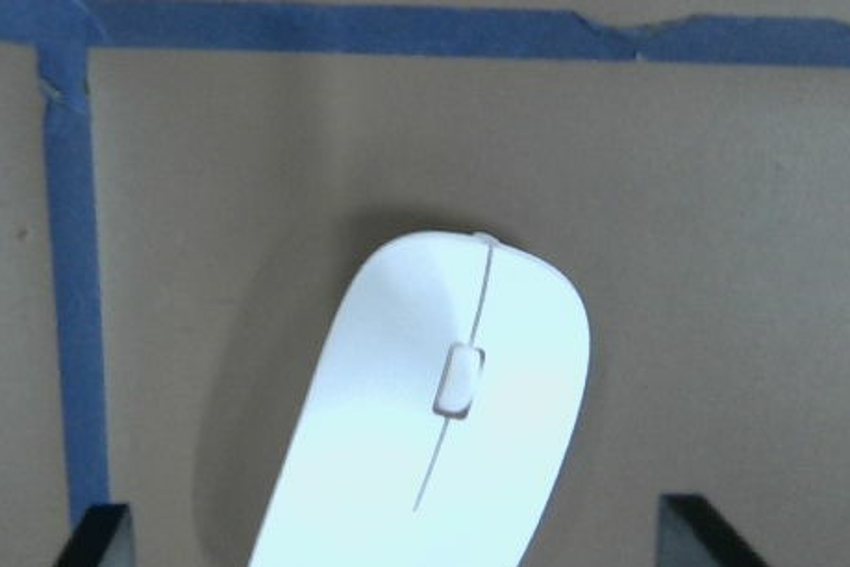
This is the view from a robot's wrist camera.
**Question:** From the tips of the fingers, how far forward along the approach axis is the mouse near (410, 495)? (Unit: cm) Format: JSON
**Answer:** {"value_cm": 2.4}

